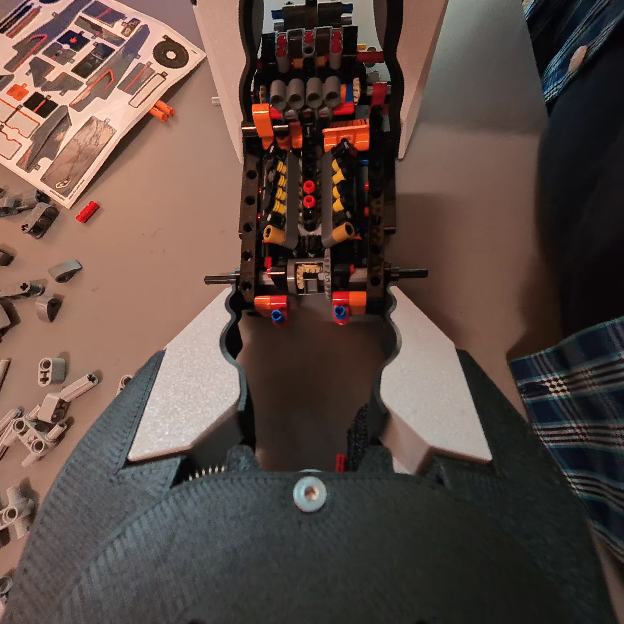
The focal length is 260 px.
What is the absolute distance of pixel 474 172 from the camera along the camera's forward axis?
16.6cm

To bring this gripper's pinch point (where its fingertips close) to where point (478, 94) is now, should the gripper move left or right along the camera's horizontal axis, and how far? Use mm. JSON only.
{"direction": "right", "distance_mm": 113}

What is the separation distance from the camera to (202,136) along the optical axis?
181 mm

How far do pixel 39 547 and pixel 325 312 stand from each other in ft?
0.414

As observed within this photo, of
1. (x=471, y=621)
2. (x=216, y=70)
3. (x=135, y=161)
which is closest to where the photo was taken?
(x=471, y=621)

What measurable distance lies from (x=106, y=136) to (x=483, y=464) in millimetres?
261

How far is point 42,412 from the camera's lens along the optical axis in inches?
5.45

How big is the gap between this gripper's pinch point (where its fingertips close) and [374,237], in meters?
0.043

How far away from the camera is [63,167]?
0.175 metres

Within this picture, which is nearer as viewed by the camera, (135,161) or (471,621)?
(471,621)

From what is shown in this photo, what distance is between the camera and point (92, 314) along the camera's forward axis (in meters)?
0.157

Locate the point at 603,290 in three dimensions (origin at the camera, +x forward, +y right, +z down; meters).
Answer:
(0.107, 0.119, -0.009)

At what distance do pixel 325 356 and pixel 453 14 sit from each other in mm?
268

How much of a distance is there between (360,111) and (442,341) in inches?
6.54

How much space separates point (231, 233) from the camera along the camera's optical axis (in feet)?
0.541

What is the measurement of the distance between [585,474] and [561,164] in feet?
0.524

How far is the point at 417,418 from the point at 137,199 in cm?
20.4

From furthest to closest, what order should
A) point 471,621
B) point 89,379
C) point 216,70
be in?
point 89,379, point 216,70, point 471,621

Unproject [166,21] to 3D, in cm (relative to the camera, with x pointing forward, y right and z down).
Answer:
(20.5, -11.4, -22.7)

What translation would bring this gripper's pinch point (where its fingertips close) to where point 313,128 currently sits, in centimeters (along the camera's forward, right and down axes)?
(-1.5, 0.1, -8.0)

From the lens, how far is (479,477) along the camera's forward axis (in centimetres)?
5.5

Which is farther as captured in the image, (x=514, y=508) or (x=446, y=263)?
(x=446, y=263)

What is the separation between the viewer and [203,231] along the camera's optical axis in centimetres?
16.6

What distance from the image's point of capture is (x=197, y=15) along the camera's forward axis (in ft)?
0.370

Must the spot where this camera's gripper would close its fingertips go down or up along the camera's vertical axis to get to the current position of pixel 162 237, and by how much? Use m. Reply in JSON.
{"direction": "up", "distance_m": 0.032}

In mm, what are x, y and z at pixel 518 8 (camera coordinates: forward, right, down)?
(192, 151, -222)

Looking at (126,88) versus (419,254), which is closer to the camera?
(419,254)
